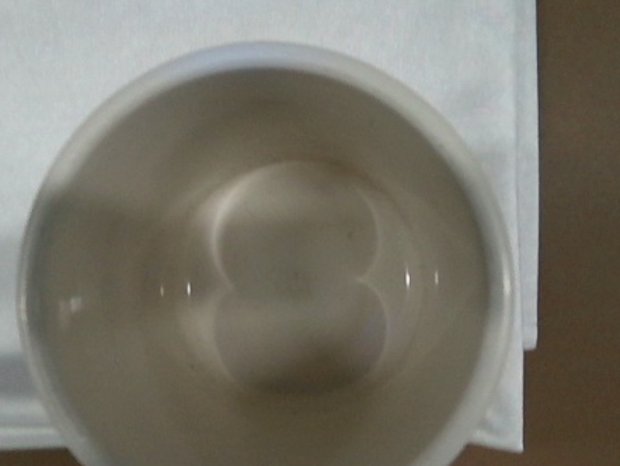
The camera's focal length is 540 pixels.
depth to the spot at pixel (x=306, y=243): 0.187 m
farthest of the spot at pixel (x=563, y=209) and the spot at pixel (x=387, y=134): The spot at pixel (x=563, y=209)
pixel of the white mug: (x=265, y=299)
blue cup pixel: Blue cup not found
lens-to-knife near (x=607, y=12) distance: No knife in this image
